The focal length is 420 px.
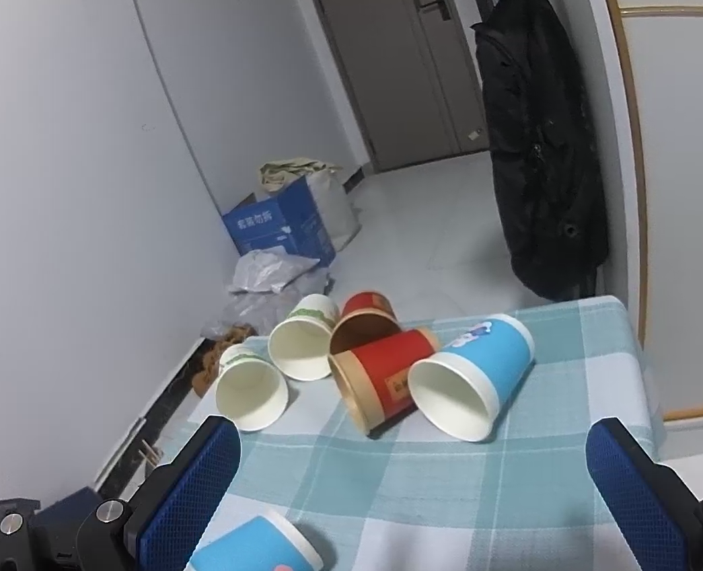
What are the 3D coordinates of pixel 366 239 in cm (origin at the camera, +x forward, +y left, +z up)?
(180.6, -6.3, 20.2)

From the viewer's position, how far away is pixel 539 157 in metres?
0.46

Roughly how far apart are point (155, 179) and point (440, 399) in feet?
4.32

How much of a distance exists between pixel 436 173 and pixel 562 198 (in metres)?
1.89

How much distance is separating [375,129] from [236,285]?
63.21 inches

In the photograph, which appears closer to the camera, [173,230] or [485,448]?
[485,448]

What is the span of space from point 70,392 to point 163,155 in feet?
2.75

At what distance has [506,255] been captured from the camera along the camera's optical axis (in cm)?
127.2

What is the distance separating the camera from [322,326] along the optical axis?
0.38m

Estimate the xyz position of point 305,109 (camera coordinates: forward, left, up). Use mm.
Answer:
(2192, 286, 990)

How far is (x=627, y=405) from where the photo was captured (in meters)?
0.23

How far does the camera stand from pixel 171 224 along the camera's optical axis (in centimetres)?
133.6

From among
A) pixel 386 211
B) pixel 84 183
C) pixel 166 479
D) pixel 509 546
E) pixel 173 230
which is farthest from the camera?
pixel 386 211

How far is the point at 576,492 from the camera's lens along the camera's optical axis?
197 mm

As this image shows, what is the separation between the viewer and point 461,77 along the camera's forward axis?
221.0 centimetres

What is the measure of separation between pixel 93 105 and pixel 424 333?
1.31 metres

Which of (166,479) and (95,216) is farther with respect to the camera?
(95,216)

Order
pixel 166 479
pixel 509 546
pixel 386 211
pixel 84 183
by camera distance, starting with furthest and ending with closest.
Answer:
pixel 386 211 > pixel 84 183 > pixel 509 546 > pixel 166 479

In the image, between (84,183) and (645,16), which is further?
(84,183)

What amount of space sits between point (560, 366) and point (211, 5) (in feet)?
6.63

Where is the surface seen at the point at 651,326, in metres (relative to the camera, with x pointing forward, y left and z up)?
(0.392, -0.348, -0.047)

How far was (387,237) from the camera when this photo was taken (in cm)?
174.0

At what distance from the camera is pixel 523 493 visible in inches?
8.43
